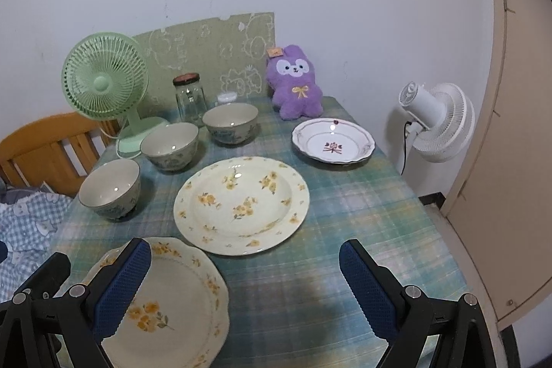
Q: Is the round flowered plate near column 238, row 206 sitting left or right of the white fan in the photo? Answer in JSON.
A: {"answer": "left"}
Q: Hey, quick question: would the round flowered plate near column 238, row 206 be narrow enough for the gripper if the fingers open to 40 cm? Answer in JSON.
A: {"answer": true}
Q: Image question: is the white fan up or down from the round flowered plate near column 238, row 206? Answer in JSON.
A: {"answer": "up"}
